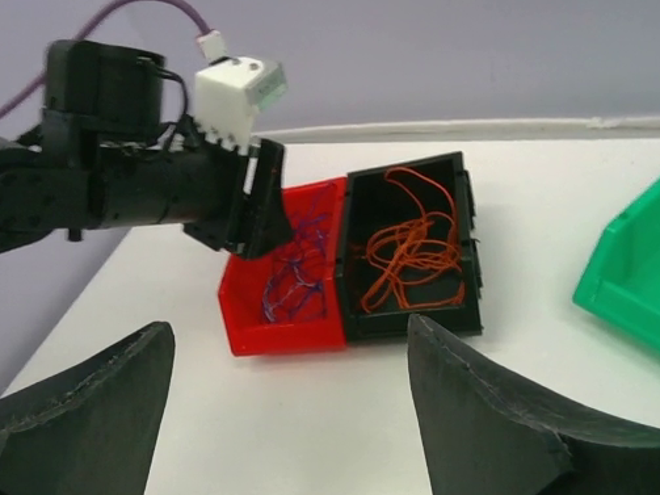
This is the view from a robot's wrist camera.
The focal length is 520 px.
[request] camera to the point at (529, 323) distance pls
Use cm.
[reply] 45.1 centimeters.
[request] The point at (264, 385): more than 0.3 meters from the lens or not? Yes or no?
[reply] Yes.
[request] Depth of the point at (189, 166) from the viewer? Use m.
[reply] 0.348 meters.
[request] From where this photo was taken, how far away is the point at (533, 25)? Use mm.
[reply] 554 millimeters.
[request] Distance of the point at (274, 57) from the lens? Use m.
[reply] 0.730 meters.
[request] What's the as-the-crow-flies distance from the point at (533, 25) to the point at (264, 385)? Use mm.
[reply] 463 millimeters.
